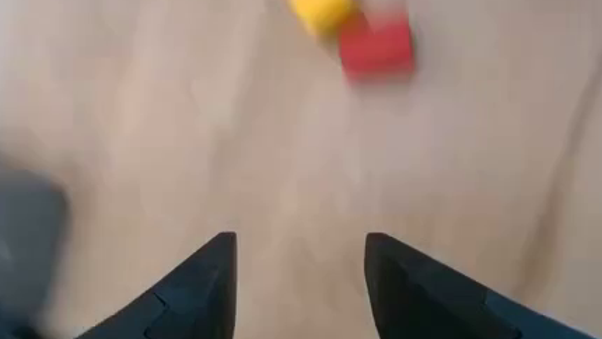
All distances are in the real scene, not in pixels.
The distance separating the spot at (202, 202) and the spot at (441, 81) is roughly 7 inches.
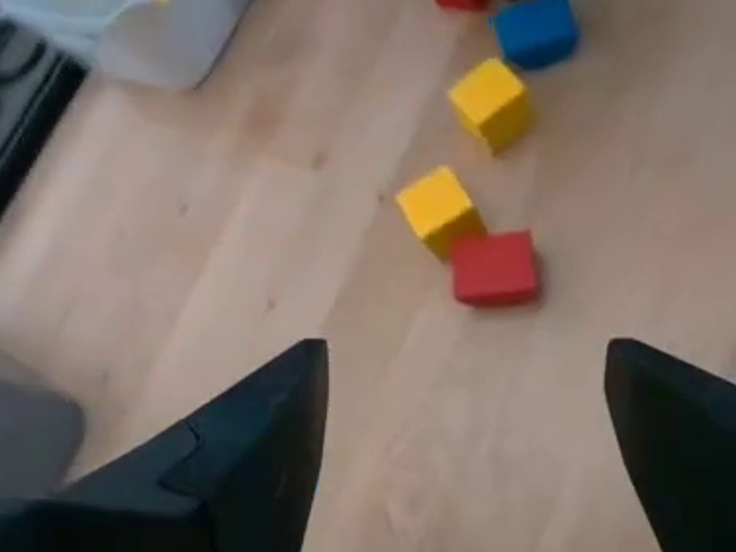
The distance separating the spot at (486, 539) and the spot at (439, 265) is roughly 5 inches.
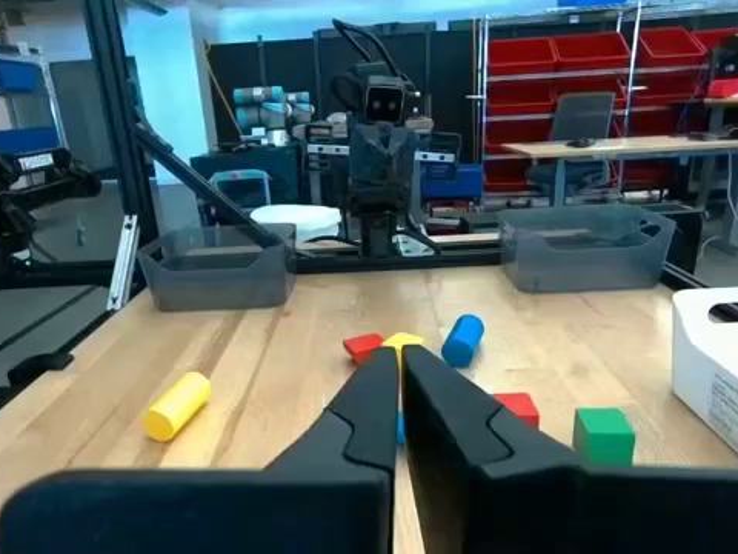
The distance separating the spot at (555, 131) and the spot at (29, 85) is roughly 174 inches.
